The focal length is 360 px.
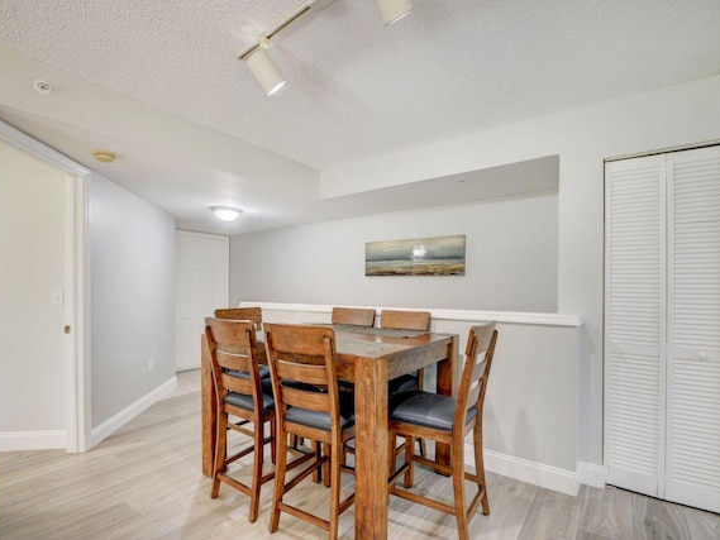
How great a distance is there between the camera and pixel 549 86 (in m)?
2.07

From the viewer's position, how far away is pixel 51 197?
283cm

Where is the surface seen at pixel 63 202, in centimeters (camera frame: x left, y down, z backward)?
(225, -51, -283)

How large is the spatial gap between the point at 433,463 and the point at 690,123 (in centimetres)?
240

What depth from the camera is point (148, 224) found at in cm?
381

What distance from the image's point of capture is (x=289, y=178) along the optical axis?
3338 millimetres

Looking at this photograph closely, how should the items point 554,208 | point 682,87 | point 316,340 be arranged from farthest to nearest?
point 554,208
point 682,87
point 316,340

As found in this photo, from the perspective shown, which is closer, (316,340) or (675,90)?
(316,340)

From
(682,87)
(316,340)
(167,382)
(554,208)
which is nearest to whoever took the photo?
(316,340)

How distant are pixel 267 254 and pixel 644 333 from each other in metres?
4.57

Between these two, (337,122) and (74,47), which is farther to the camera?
(337,122)

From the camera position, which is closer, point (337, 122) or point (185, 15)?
point (185, 15)

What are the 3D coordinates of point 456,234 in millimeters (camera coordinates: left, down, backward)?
(-988, -361, -3644)

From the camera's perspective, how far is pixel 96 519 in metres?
1.94

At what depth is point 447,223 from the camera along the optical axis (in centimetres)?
370

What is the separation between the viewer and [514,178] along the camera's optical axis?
286 cm

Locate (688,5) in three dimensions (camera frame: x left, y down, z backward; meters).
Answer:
(-1.39, -1.12, -1.47)

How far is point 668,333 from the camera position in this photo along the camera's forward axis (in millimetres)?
2041

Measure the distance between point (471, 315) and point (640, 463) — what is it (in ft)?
4.26

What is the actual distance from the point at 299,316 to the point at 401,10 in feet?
8.75

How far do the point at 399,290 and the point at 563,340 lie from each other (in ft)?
6.67

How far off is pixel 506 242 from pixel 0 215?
4.12m

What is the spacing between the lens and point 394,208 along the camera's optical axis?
3.92 metres
